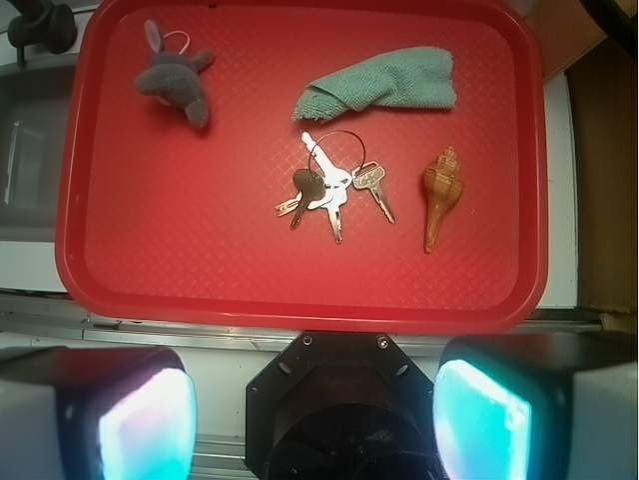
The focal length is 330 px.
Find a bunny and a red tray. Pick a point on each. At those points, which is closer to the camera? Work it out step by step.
Bunny: at (172, 79), depth ≈ 24.0 cm
Red tray: at (172, 234), depth ≈ 28.0 cm
Compare the depths: 24.0 < 28.0
Closer to the camera: bunny
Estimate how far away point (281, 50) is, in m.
0.29
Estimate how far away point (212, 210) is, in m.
0.28
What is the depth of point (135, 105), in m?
0.29
